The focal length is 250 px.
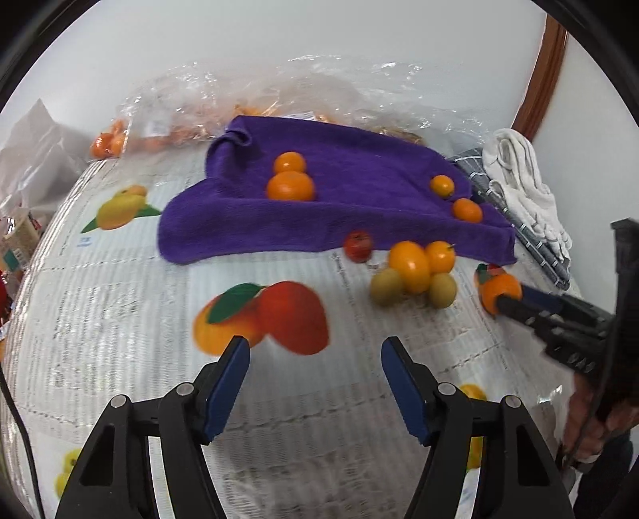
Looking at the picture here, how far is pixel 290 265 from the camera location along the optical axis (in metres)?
0.175

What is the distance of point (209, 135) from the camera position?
23.6 cm

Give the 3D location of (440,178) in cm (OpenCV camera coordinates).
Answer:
(16.7, -13.2, 27.9)

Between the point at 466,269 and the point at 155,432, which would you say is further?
the point at 466,269

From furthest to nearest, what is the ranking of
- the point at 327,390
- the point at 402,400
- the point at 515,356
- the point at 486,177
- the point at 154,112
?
the point at 486,177
the point at 154,112
the point at 515,356
the point at 327,390
the point at 402,400

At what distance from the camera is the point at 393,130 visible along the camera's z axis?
34.0 centimetres

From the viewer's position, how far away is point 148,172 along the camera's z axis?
0.212 metres

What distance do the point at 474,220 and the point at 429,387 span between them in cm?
25.5

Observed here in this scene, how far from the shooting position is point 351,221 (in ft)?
0.577

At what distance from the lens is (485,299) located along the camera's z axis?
18.6 cm

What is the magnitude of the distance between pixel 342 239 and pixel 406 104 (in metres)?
0.333

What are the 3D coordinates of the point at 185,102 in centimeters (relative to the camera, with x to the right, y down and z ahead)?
(-16.8, -22.5, 22.2)

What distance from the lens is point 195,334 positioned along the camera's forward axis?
5.05 inches

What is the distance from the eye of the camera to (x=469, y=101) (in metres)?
0.387

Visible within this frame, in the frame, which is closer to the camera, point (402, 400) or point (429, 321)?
point (402, 400)

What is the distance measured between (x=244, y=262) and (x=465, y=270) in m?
0.208

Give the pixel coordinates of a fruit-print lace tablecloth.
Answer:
[120,304]

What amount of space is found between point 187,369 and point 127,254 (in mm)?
106
